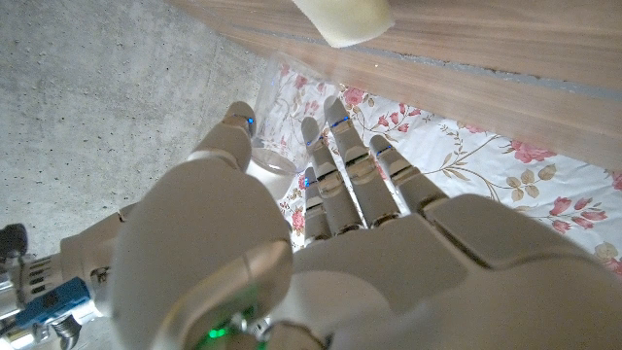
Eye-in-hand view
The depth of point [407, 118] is fifty centimetres.
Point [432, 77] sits twenty-seven centimetres from the camera.
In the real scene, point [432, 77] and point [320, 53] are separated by twenty centimetres, point to point.
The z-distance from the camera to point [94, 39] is fifty-two centimetres.
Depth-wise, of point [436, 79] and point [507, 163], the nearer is point [436, 79].
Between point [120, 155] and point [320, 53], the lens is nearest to point [320, 53].
